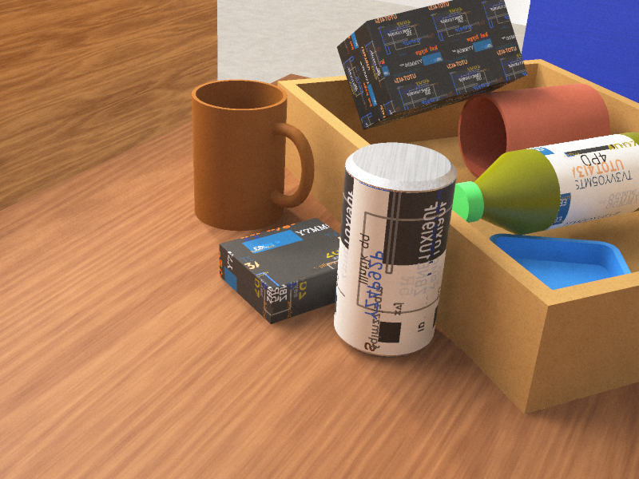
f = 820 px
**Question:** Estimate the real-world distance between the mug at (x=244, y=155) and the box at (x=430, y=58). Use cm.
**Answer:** 17.8

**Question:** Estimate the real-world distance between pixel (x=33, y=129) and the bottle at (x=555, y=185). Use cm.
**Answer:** 52.6

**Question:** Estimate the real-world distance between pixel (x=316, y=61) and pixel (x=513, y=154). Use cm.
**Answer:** 364.2

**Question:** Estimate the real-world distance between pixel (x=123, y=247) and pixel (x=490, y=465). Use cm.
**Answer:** 32.4

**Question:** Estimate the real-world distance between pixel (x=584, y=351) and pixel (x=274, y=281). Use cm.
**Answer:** 19.7

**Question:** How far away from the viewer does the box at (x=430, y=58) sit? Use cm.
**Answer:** 67.3

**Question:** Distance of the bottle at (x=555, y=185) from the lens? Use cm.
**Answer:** 59.3

